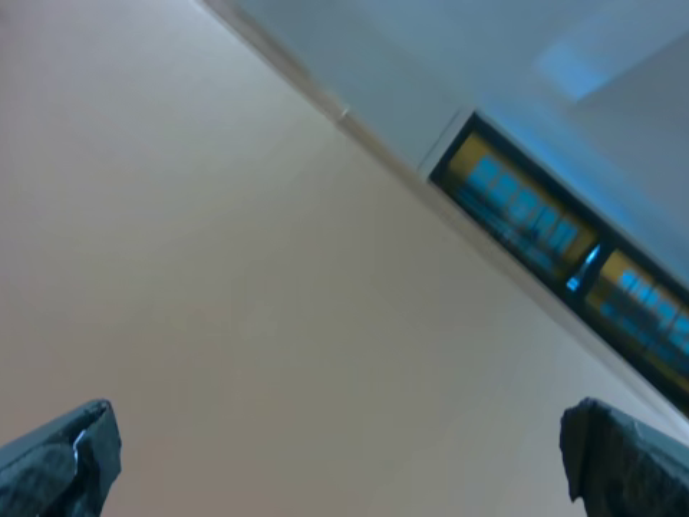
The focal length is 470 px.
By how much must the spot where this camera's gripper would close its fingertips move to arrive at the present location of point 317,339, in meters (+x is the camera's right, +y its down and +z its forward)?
(-0.041, 0.089, 0.616)

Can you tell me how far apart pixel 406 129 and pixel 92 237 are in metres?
1.74

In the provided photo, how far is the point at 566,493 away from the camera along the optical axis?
796mm

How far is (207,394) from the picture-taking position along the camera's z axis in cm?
66.4

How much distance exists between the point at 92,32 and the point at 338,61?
1487 mm

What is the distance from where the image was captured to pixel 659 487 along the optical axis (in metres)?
0.07

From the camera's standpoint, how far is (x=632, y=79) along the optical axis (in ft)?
5.32

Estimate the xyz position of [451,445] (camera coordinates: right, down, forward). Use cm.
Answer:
(17.2, 30.3, 74.9)

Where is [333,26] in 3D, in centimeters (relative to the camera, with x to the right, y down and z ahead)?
(-4.8, -100.5, 201.4)

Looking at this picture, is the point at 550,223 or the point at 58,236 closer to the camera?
the point at 58,236

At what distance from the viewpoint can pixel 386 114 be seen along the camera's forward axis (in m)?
2.13

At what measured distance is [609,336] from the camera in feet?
7.62

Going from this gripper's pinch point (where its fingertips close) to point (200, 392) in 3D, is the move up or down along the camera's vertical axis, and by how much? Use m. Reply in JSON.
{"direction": "down", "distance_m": 0.157}

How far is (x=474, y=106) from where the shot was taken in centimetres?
208.8

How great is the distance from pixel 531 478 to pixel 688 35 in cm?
145.9

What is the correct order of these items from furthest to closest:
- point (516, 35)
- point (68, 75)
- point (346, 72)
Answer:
point (346, 72)
point (516, 35)
point (68, 75)

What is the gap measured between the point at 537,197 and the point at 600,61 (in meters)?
0.80

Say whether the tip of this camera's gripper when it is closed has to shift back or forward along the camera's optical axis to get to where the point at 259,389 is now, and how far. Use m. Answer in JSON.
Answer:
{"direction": "forward", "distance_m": 0.588}

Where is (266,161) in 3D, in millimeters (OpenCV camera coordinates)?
(-121, -150, 722)

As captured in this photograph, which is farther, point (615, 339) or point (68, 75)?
point (615, 339)

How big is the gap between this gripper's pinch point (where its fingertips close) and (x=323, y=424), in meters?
0.64

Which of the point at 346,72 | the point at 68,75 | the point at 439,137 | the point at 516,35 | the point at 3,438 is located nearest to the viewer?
the point at 3,438

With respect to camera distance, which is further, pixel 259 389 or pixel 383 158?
pixel 383 158

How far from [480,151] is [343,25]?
2.823ft

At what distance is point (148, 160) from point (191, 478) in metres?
0.46

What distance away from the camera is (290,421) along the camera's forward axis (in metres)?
0.69

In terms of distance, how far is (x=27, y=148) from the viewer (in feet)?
2.10
